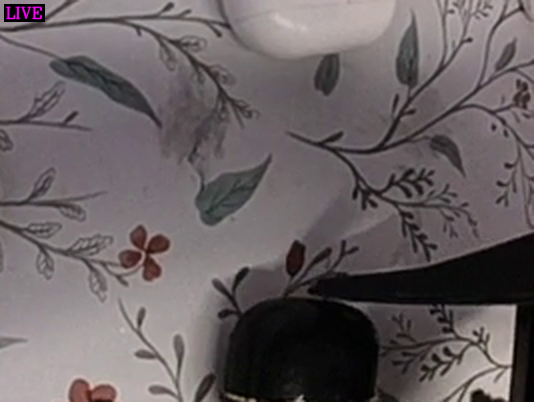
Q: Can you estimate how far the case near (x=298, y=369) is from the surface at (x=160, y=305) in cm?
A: 4 cm
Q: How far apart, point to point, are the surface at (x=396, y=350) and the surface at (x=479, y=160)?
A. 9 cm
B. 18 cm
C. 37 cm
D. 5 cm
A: A
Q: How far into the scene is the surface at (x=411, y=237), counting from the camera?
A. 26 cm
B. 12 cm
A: A
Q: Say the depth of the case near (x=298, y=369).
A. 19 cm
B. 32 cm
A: A
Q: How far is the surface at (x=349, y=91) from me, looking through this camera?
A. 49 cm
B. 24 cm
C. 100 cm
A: B
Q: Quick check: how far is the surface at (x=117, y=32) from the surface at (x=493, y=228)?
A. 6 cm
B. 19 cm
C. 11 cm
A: B
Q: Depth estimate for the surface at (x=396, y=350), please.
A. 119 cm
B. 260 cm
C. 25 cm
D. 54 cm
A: C
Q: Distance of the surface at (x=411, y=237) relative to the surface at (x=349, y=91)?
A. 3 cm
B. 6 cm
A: B
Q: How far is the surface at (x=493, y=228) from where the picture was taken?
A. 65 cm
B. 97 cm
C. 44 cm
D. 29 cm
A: D
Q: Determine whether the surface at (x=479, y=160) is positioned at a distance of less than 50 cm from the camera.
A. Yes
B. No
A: A
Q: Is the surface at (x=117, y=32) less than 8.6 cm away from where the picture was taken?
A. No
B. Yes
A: A
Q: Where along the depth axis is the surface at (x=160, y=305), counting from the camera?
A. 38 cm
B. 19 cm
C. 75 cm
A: B
